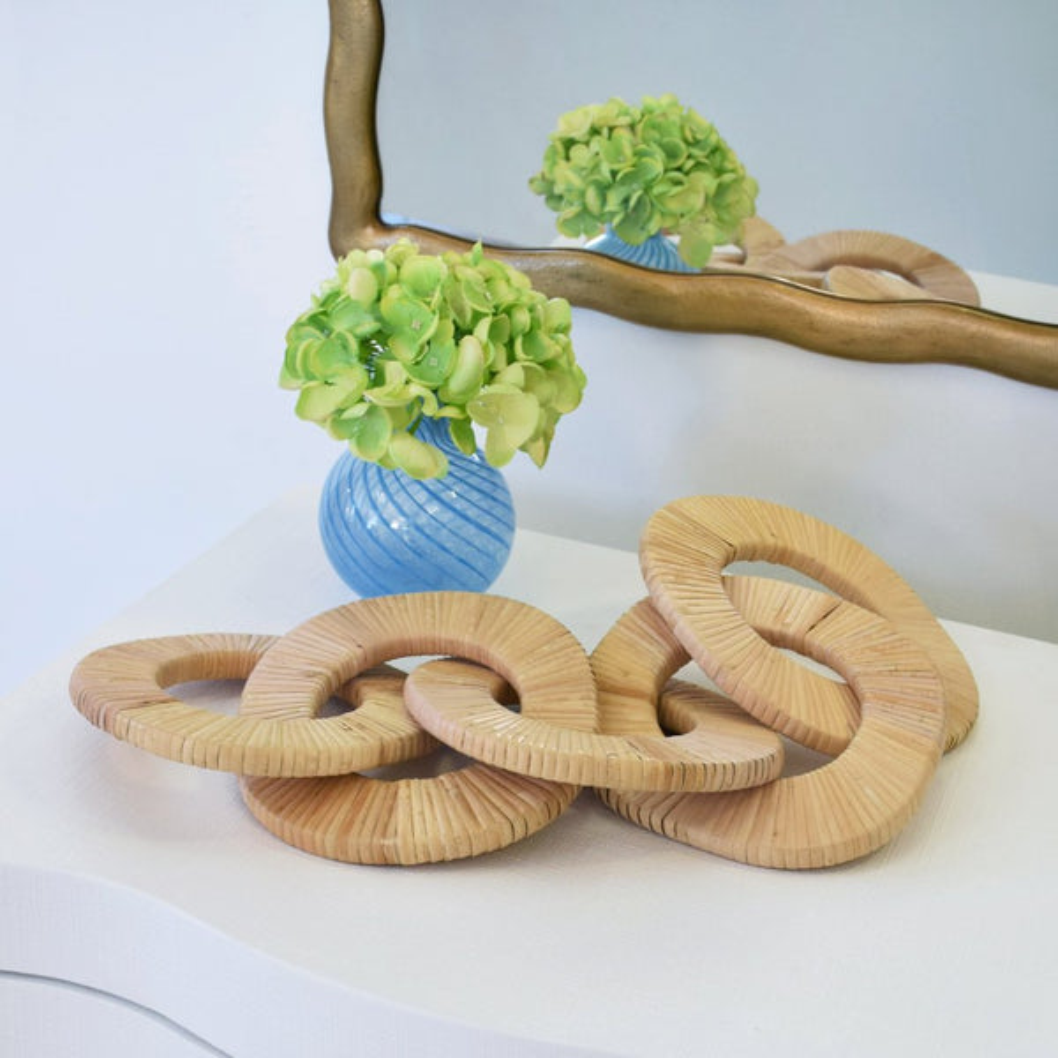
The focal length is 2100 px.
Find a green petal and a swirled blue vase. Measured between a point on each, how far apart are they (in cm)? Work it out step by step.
Green petal: at (505, 422), depth ≈ 103.9 cm
Swirled blue vase: at (417, 522), depth ≈ 107.8 cm
Offset in the image plane ≈ 6.8 cm
Depth offset = 107.8 − 103.9 = 3.9 cm
Distance = √(offset in the image plane² + depth offset²) = √(6.8² + 3.9²) = 7.8 cm
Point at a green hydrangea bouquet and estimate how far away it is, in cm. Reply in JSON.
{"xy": [432, 357], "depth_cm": 101.8}
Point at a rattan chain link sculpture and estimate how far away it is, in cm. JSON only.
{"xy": [579, 707], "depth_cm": 96.7}
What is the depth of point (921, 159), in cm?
114.4
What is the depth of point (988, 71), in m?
1.12
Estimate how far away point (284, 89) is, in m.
1.33
